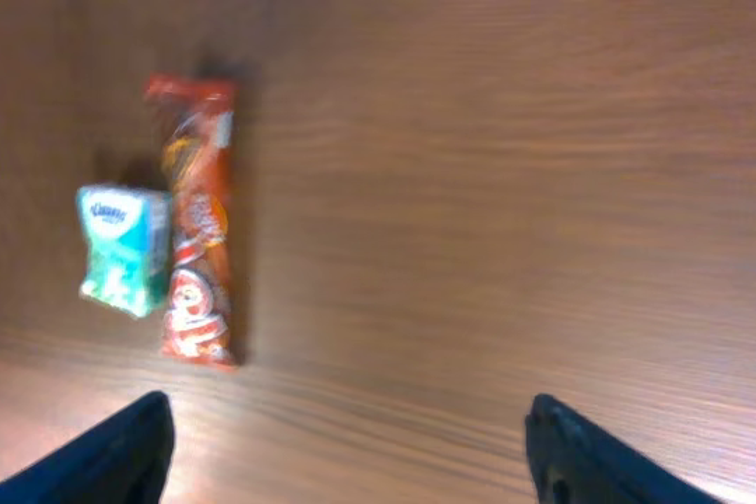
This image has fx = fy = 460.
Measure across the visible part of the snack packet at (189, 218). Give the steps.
True size ~ 16.5 cm
Edge pixels: (189, 81), (189, 360)
Apparent size = 360 - 81 = 279 px
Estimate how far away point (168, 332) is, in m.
0.282
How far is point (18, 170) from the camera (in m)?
0.338
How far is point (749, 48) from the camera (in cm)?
18.0
